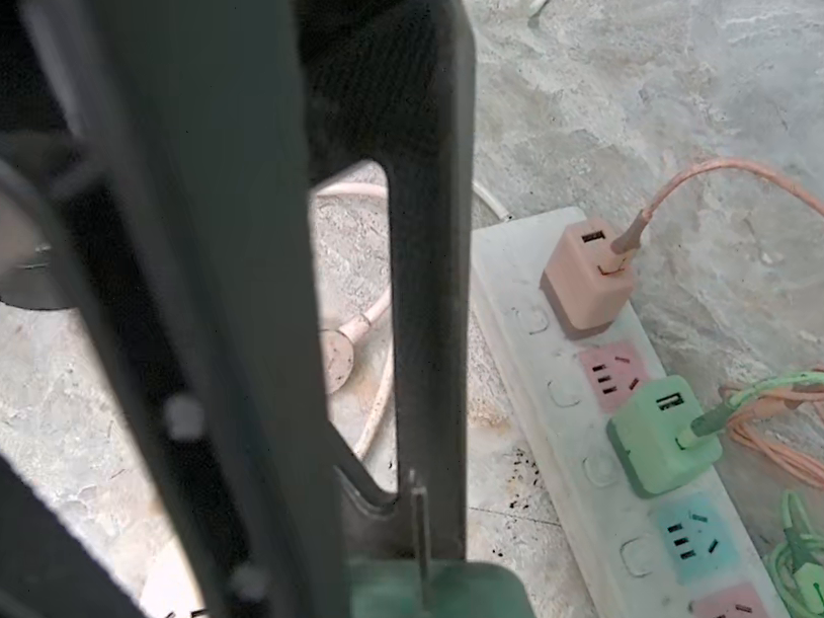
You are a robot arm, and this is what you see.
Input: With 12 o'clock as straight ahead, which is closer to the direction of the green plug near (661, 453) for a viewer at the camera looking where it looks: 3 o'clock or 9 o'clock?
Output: 3 o'clock
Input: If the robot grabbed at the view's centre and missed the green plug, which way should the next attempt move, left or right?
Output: Right
